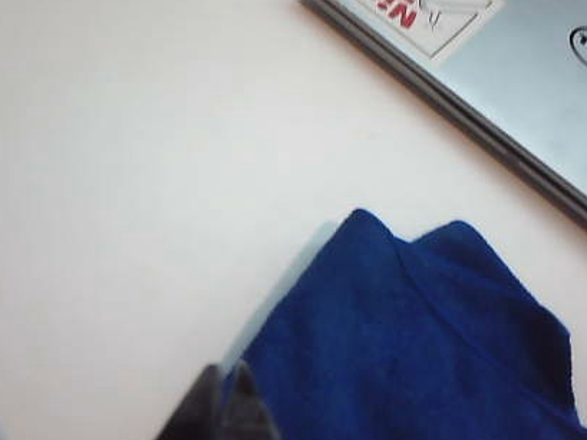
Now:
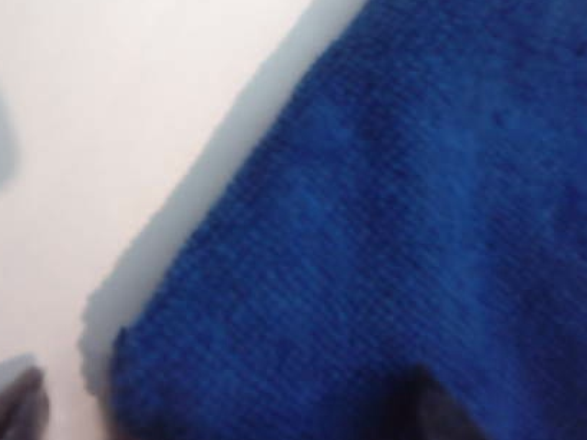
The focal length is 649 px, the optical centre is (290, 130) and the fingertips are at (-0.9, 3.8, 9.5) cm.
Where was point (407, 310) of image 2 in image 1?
[315, 407]
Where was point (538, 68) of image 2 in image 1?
[374, 305]
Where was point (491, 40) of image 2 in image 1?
[346, 293]
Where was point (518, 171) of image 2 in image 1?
[368, 350]
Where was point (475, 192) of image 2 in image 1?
[347, 359]
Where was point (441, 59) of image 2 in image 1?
[325, 301]
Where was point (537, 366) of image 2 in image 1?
out of view
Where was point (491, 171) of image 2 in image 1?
[354, 350]
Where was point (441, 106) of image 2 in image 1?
[327, 320]
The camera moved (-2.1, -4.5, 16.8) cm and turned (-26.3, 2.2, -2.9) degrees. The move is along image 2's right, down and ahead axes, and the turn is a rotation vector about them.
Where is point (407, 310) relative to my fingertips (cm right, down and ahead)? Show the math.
Same point in image 1: (315, 407)
Lens distortion: small
Without the rotation = (315, 407) rotated by (26.3, -2.2, 2.9) degrees = (283, 94)
Disparity in y = 94 - 310 = -216 px
Pixels from centre = 94 - 130 = -36 px
Depth = (focal length * move down - pixels from centre * move ahead) / disparity = (649 * (-4.5) - (-36) * 16.8) / (-216) = (-2920.5 - (-604.8)) / (-216) = -2315.7 / (-216) = 10.7 cm
Right of the camera = (x - centre x) * depth / focal length = (407 - 290) * 10.7 / 649 = 1.9 cm
Down from the camera = (y - centre y) * depth / focal length = (310 - 130) * 10.7 / 649 = 3.0 cm
From the fingertips = (right, down, depth) - fingertips = (1.9, 3.0, 10.7) - (-0.9, 3.8, 9.5) = (2.8, -0.8, 1.2) cm
Between the fingers? maybe
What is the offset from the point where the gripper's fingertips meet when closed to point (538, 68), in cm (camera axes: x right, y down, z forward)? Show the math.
Same point in image 1: (374, 305)
Lens distortion: small
Without the rotation = (374, 305) rotated by (26.3, -2.2, 2.9) degrees = (346, 5)
Disparity in x = 346 - 538 = -192 px
Pixels from centre = 346 - 290 = 56 px
Depth = (focal length * move right - pixels from centre * move ahead) / disparity = (649 * (-2.1) - 56 * 16.8) / (-192) = (-1362.9 - 940.8) / (-192) = -2303.7 / (-192) = 12.0 cm
Right of the camera = (x - centre x) * depth / focal length = (538 - 290) * 12.0 / 649 = 4.6 cm
Down from the camera = (y - centre y) * depth / focal length = (68 - 130) * 12.0 / 649 = -1.1 cm
From the fingertips = (right, down, depth) - fingertips = (4.6, -1.1, 12.0) - (-0.9, 3.8, 9.5) = (5.5, -4.9, 2.5) cm
Between the fingers? no
